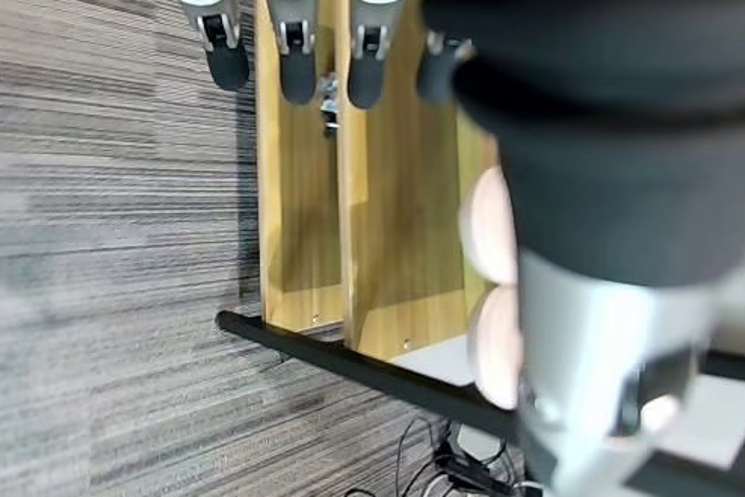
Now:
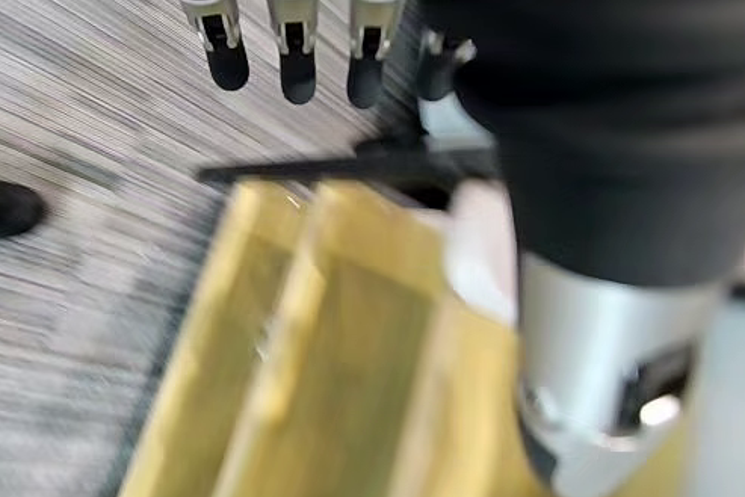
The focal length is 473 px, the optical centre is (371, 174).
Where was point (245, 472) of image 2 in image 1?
[359, 132]
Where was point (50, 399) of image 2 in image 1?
[182, 190]
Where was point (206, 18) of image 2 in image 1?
on the gripper
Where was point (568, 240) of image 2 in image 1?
on the gripper
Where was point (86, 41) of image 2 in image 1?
out of view
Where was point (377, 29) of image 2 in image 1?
on the gripper
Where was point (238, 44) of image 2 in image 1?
on the gripper
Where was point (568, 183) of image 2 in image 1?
on the gripper
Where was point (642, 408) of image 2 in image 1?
on the gripper
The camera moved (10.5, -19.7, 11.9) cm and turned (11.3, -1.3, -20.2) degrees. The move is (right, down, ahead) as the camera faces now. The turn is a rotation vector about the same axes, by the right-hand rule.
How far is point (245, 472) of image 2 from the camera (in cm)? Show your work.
In image 1: (359, 132)
Lens distortion: small
Corrected for the turn = (359, 132) rotated by (-11.3, 1.3, 20.2) degrees = (368, 224)
Disparity in y = 224 − 472 = -248 px
Pixels from centre = 224 − 174 = 50 px
Depth = (focal length × move down − pixels from centre × move ahead) ÷ disparity = (473 × (-19.7) − 50 × 11.9) ÷ (-248) = (-9318.1 − 595) ÷ (-248) = -9913.1 ÷ (-248) = 40.0 cm
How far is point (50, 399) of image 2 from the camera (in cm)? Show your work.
In image 1: (182, 190)
Lens distortion: small
Corrected for the turn = (182, 190) rotated by (-11.3, 1.3, 20.2) degrees = (182, 217)
Disparity in y = 217 − 399 = -182 px
Pixels from centre = 217 − 174 = 43 px
Depth = (focal length × move down − pixels from centre × move ahead) ÷ disparity = (473 × (-19.7) − 43 × 11.9) ÷ (-182) = (-9318.1 − 511.7) ÷ (-182) = -9829.8 ÷ (-182) = 54.0 cm
